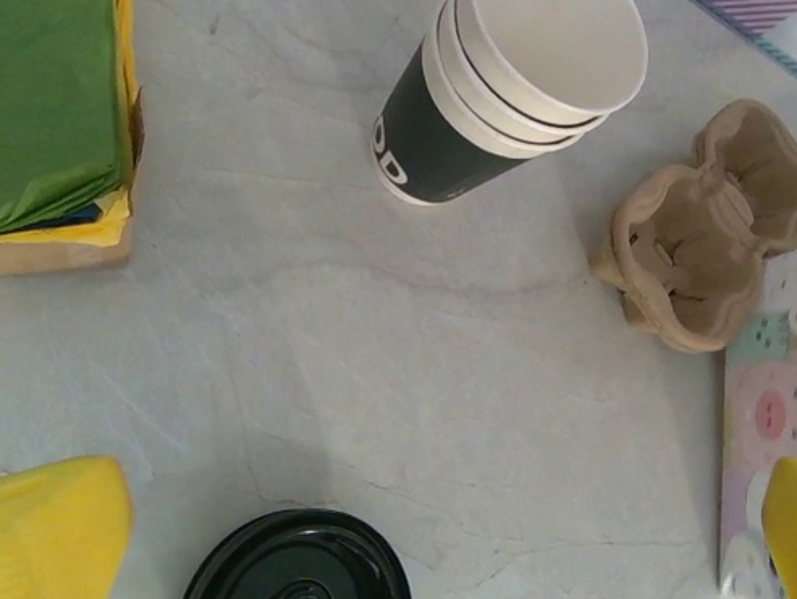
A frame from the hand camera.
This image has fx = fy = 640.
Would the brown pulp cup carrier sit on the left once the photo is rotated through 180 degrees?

Yes

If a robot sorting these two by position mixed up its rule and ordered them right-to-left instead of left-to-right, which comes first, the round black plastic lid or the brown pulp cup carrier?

The brown pulp cup carrier

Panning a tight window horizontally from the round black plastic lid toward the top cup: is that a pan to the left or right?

Right

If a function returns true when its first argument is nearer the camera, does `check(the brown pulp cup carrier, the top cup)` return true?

No

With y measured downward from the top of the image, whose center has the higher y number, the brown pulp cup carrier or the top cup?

The brown pulp cup carrier

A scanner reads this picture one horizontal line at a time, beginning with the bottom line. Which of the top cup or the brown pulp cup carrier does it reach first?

The brown pulp cup carrier

